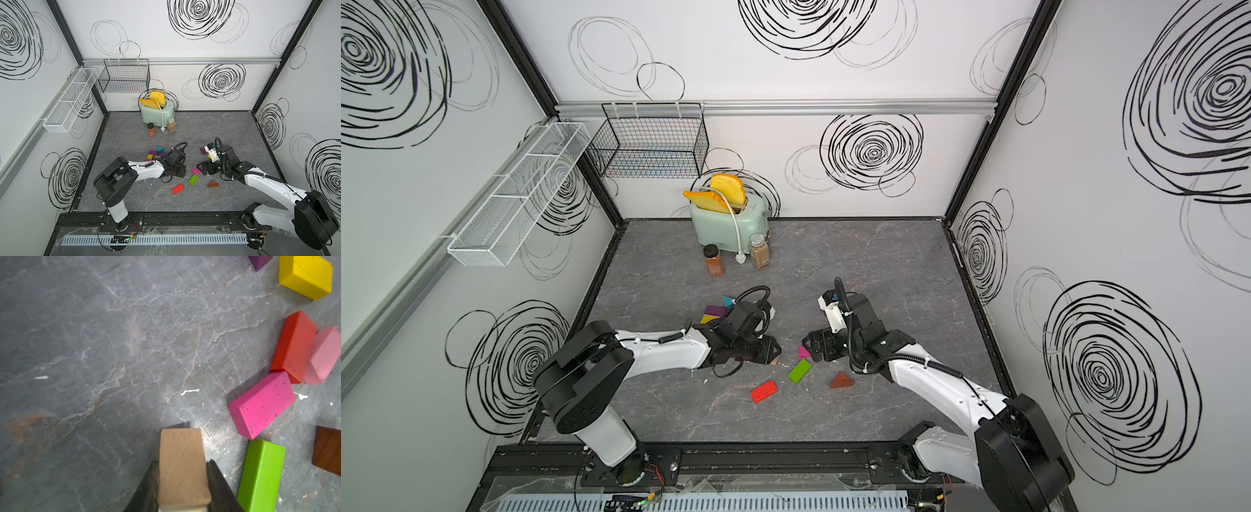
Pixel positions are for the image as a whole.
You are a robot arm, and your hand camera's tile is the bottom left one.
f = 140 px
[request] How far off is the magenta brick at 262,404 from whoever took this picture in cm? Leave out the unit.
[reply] 11.7
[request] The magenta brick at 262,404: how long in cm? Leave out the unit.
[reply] 6.3
